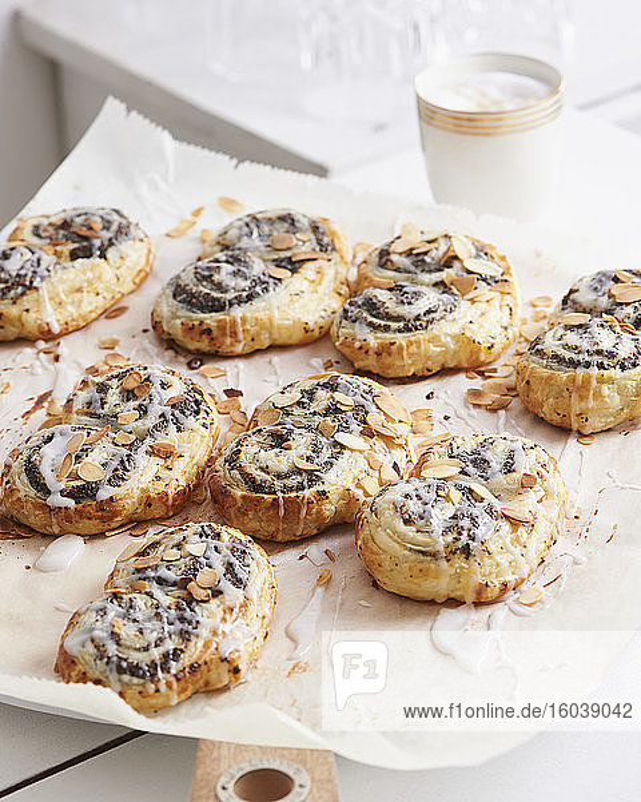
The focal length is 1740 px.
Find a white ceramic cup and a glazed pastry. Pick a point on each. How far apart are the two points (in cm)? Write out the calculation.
White ceramic cup: pixel (492, 131), depth: about 98.3 cm
Glazed pastry: pixel (172, 618), depth: about 70.0 cm
Difference across the image: about 28.6 cm
Depth difference = 98.3 - 70.0 = 28.3 cm
Distance = sqrt(difference across the image^2 + depth difference^2) = sqrt(28.6^2 + 28.3^2) = 40.2 cm
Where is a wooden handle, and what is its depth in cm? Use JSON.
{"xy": [262, 774], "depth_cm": 65.5}
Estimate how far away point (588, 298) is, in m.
0.877
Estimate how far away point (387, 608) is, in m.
0.737
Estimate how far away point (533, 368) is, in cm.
84.3
